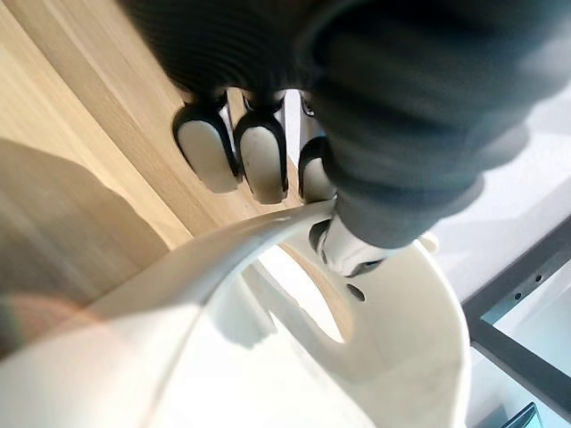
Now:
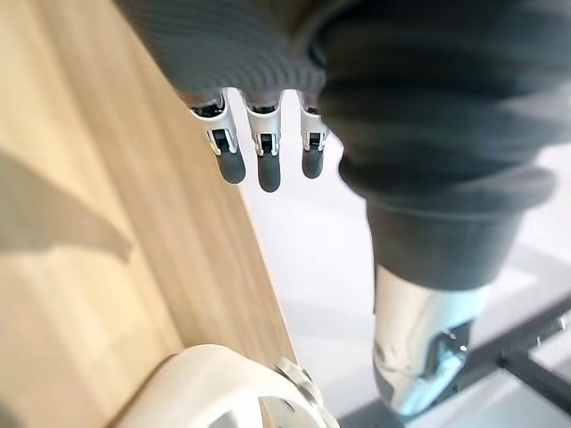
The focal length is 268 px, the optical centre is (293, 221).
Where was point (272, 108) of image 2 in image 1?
on the gripper
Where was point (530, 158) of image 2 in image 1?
on the gripper
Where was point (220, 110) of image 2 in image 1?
on the gripper
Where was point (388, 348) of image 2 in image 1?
on the gripper
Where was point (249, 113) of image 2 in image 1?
on the gripper
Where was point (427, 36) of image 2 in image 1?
on the gripper
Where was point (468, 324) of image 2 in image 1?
on the gripper
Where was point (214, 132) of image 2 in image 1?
on the gripper
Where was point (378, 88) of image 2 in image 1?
on the gripper
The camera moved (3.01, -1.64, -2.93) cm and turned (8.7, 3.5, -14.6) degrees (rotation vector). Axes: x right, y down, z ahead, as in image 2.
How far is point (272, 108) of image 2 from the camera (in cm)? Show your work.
In image 1: it moves with the camera, so can't triangulate
Estimated depth ≈ 10.4 cm
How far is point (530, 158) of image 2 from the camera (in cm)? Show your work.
In image 1: it moves with the camera, so can't triangulate
Estimated depth ≈ 4.7 cm
